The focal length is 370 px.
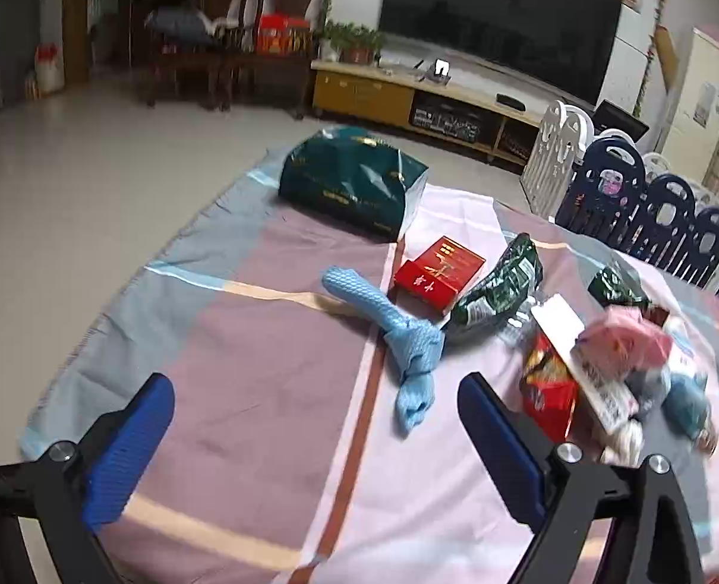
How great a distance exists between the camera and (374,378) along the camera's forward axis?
267mm

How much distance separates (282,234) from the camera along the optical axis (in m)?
0.37

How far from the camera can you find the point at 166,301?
0.891ft

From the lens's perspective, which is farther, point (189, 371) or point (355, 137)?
point (355, 137)

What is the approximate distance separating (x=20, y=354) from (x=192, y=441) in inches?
37.32

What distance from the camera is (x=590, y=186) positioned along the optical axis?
131.1cm

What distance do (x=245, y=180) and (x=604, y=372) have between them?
0.44m

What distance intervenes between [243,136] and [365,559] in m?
2.09

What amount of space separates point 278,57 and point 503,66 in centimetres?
153.0

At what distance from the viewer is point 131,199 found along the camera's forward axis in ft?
4.12

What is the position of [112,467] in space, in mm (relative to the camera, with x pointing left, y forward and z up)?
(55, 63, -42)

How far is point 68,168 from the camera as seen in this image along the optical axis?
1.38 metres

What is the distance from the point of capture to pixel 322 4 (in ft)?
6.58

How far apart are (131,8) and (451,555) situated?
5015mm

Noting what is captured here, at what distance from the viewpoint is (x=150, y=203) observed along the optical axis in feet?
4.12

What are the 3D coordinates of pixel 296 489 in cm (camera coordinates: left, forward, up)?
(3.4, 19.3, -11.8)

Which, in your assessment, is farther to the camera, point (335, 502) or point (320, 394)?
point (320, 394)

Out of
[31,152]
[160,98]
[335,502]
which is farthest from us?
[160,98]

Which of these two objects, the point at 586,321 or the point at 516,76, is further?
the point at 516,76

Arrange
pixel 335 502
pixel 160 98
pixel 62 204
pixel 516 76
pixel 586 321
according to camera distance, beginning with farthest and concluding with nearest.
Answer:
pixel 160 98 > pixel 516 76 > pixel 62 204 > pixel 586 321 > pixel 335 502

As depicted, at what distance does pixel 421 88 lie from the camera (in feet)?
6.33

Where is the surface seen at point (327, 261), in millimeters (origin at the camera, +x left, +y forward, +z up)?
(31, 355, 30)

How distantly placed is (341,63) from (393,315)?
7.398ft
